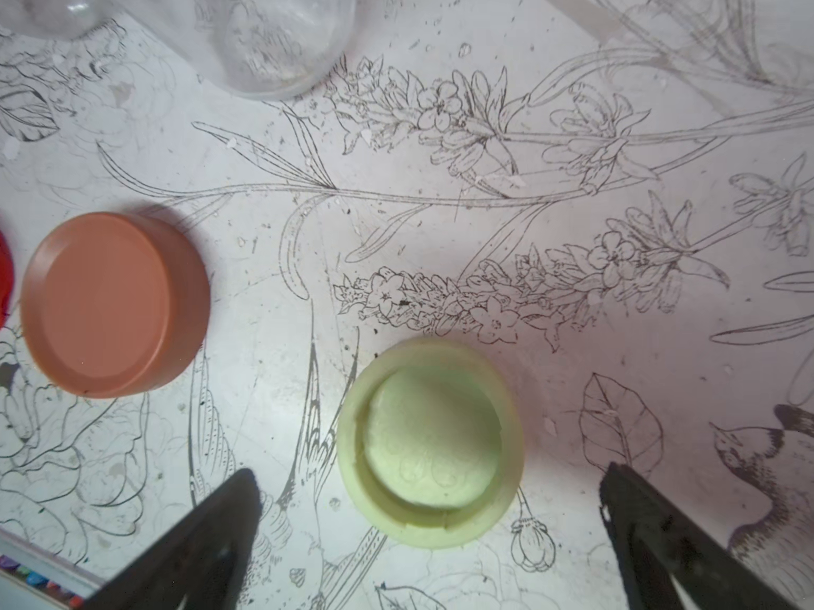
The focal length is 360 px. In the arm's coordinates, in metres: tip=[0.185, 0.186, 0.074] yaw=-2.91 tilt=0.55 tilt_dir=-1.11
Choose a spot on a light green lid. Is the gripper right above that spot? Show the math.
Light green lid: pixel (429, 442)
Spot straight below the gripper: (451, 423)
Gap right in the picture ≈ -0.009 m
Gap up in the picture ≈ -0.008 m
Picture right, in the arm's axes = (cos(yaw), sin(yaw)) = (cos(-2.91), sin(-2.91)) = (-0.973, -0.230)
Picture up, in the arm's axes = (-sin(yaw), cos(yaw)) = (0.230, -0.973)
Move = gap right × picture right + gap up × picture up = -0.009 × (-0.973, -0.230) + (-0.008) × (0.230, -0.973) = (0.007, 0.010) m
Goal = tip + move = (0.185, 0.186) + (0.007, 0.010) = (0.192, 0.196) m
Distance to move = √(0.007² + 0.010²) = 0.012 m
Lined up (within 0.02 m)? 0.012 < 0.02, so yes
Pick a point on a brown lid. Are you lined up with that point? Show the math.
Brown lid: pixel (112, 303)
Spot straight below the gripper: (451, 423)
Gap right in the picture ≈ -0.155 m
Gap up in the picture ≈ 0.047 m
Picture right, in the arm's axes = (cos(yaw), sin(yaw)) = (cos(-2.91), sin(-2.91)) = (-0.973, -0.230)
Picture up, in the arm's axes = (-sin(yaw), cos(yaw)) = (0.230, -0.973)
Move = gap right × picture right + gap up × picture up = -0.155 × (-0.973, -0.230) + 0.047 × (0.230, -0.973) = (0.162, -0.010) m
Goal = tip + move = (0.185, 0.186) + (0.162, -0.010) = (0.347, 0.176) m
Distance to move = √(0.162² + (-0.010)²) = 0.162 m
Lined up (within 0.02 m)? 0.162 ≥ 0.02, so no
